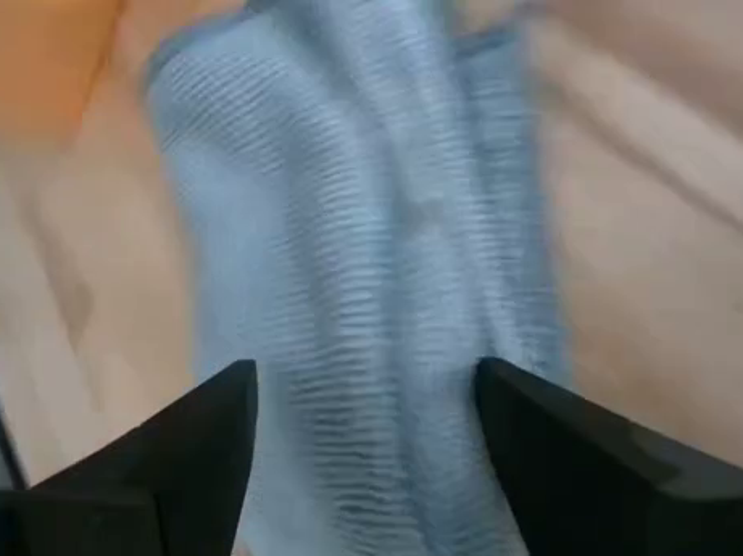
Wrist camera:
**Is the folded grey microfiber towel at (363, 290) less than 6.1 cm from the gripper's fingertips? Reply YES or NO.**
YES

